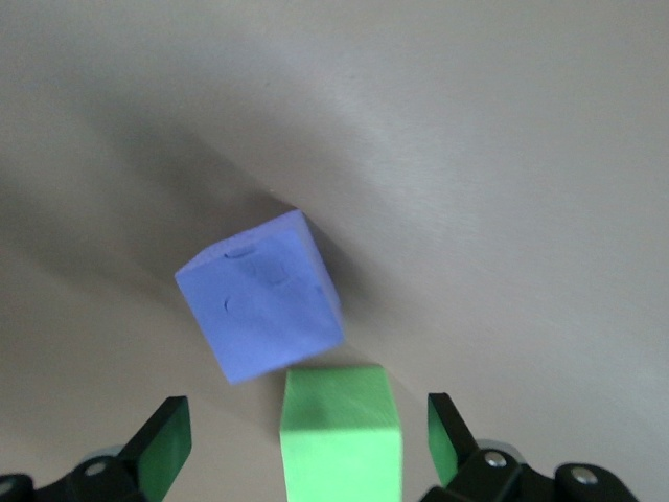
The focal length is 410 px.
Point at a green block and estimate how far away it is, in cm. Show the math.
Pixel: (340, 420)
Edge pixels: (280, 434), (400, 434)
Span in pixels = 400 - 280 = 120 px
Real span ≈ 5.8 cm
Depth = focal length * real span / span in pixels = 410 * 5.8 / 120 = 19.8 cm
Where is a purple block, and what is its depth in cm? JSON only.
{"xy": [258, 292], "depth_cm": 17.3}
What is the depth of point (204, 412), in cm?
25.4
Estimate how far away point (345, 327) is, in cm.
24.3
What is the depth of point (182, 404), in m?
0.142
